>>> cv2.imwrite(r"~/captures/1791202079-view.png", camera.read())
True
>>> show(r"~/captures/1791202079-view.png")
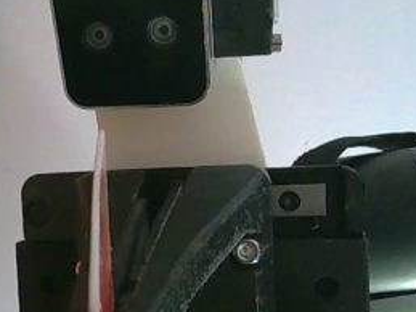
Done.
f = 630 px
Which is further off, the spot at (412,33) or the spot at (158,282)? the spot at (412,33)
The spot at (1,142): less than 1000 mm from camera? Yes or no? yes
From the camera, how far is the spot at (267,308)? 162 mm
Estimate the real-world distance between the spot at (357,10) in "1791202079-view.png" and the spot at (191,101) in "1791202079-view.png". 719 mm
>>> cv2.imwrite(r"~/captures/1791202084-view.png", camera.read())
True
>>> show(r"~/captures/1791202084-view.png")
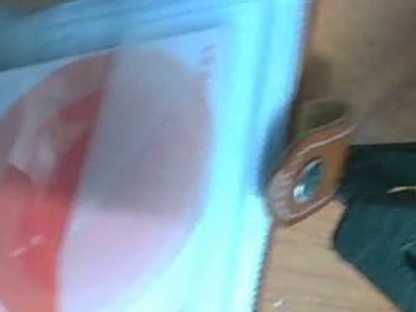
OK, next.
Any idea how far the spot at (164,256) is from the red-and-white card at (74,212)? 27 mm
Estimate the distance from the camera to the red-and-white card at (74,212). 99 mm
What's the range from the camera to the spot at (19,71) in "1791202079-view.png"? 783 mm
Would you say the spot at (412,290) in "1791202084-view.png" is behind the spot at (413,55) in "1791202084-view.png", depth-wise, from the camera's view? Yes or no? no
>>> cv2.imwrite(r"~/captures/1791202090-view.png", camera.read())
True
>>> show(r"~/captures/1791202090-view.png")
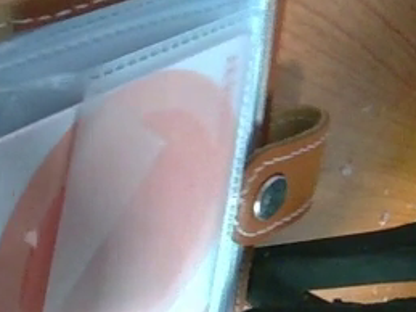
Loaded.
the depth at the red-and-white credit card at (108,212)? 92 mm
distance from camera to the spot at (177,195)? 104 mm
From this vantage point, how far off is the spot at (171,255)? 110 mm
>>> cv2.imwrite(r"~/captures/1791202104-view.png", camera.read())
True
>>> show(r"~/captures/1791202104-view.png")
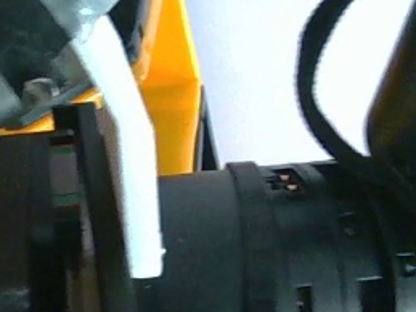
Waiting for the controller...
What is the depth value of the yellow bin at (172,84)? 455 mm
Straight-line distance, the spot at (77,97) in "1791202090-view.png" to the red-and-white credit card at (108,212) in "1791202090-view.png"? 20 mm
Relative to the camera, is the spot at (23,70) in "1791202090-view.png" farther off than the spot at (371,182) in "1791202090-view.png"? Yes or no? no
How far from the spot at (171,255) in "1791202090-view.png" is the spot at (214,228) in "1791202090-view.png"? 12 mm
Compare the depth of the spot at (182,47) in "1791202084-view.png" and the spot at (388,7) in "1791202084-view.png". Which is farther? the spot at (388,7) in "1791202084-view.png"
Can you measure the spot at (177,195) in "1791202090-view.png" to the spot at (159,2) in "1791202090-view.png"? 31 mm
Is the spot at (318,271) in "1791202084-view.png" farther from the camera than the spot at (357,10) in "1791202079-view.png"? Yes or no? no
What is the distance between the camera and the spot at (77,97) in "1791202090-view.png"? 80 mm
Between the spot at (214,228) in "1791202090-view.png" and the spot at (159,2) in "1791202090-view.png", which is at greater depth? the spot at (214,228) in "1791202090-view.png"
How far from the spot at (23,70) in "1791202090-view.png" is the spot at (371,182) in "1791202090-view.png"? 153 mm
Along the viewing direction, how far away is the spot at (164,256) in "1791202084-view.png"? 121 mm
